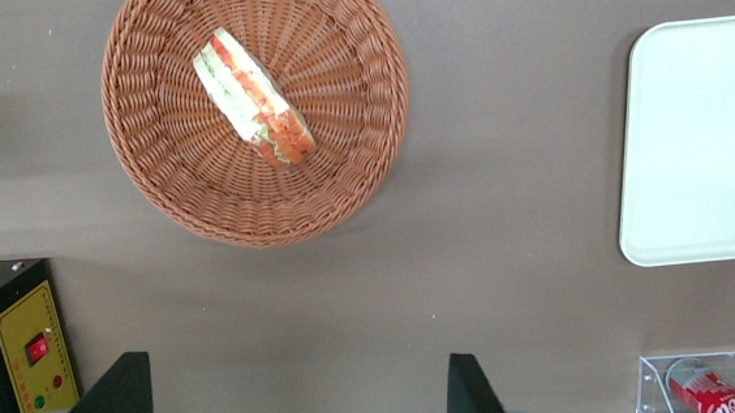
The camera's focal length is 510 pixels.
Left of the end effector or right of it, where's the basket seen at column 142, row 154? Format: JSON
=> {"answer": "left"}
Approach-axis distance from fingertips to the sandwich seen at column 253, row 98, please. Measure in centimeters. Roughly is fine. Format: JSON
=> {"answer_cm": 28}
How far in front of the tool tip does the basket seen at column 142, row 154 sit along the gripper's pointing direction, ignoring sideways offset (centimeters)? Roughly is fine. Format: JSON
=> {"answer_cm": 36}
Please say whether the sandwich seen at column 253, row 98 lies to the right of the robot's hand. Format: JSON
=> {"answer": false}
